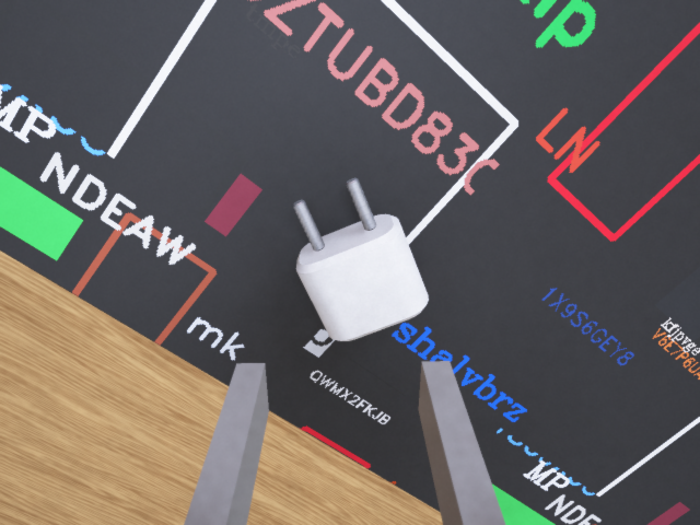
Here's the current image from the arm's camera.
**How much farther into the scene does the surface at 307,395 lie than the charger at 360,272?**
0.051 m

**How much distance separates the camera from the surface at 608,123?**
0.171 m

**how far away is the surface at 225,55 from the camera in this shot**
0.157 m

**Check: the surface at 83,176 nearer than 0.1 m to camera? (Y/N)**
N

**What's the distance from my viewpoint to the surface at 101,47?**
0.155 m

**Compute the depth of the surface at 296,248 in camera coordinates.**
0.185 m

